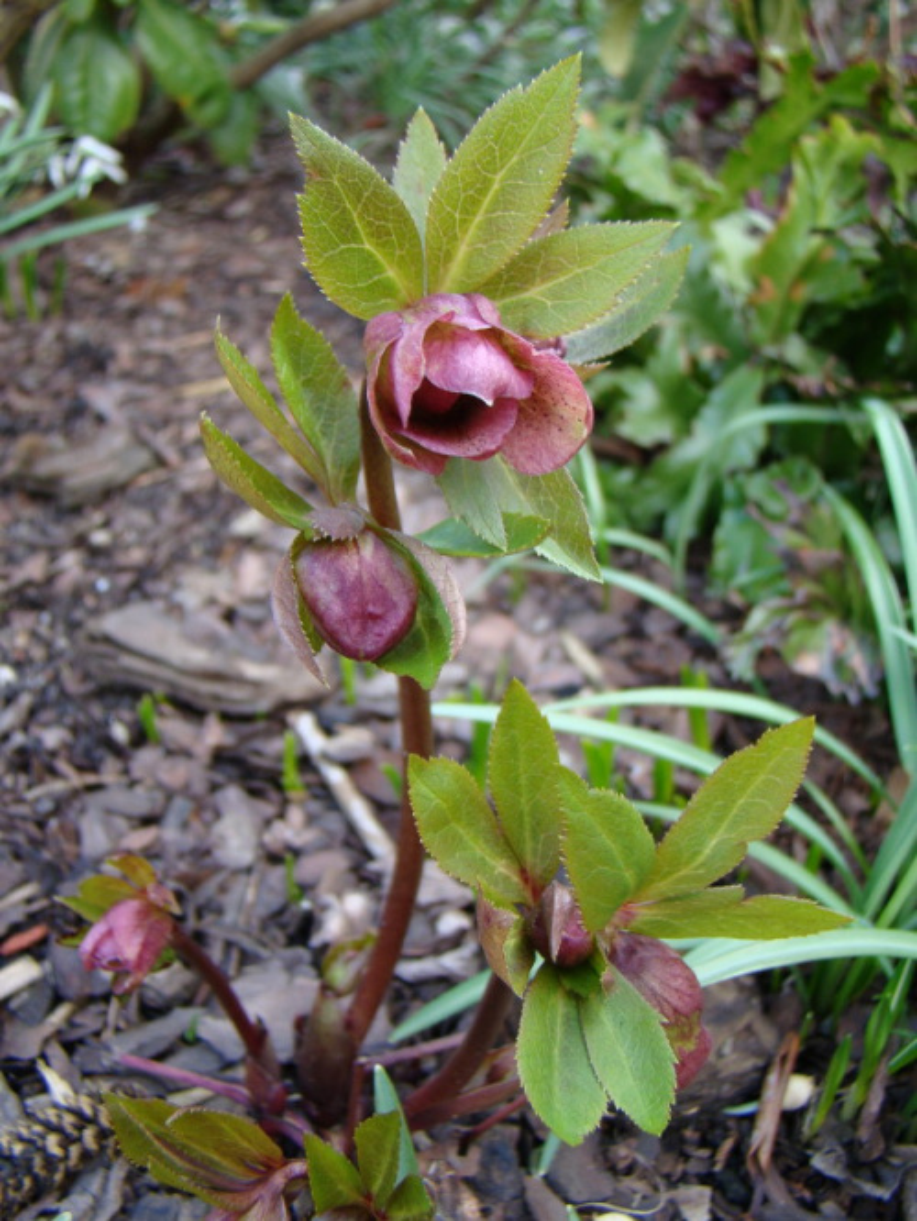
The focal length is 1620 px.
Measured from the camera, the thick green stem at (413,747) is 0.443 m away.
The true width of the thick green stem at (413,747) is 0.009 m.
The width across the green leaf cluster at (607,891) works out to 0.109 m.
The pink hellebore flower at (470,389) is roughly 0.054 m across.
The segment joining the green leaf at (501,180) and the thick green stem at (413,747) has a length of 0.155 m.
